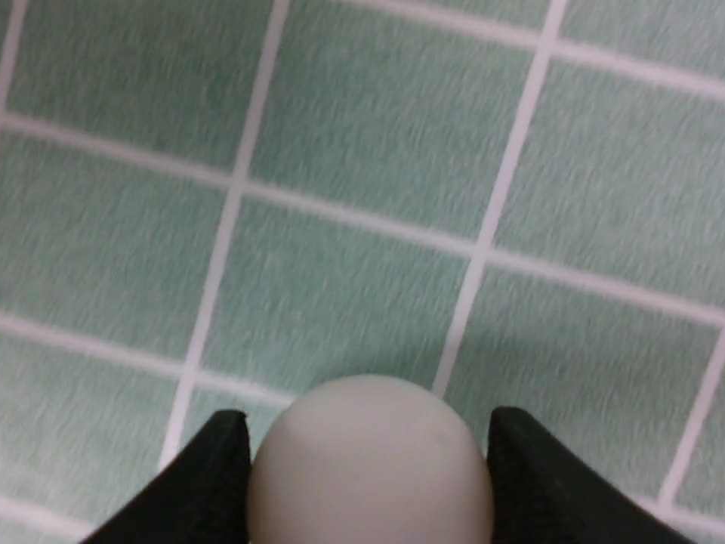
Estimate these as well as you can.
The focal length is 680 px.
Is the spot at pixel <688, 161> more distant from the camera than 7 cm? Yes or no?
yes
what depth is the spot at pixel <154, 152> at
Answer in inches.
5.1 in
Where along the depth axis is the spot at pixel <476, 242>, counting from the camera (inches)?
5.1 in
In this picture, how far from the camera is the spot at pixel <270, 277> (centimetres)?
13.1 cm
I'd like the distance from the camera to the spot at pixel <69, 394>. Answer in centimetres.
13.5 cm
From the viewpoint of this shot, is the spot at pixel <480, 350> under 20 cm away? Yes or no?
yes
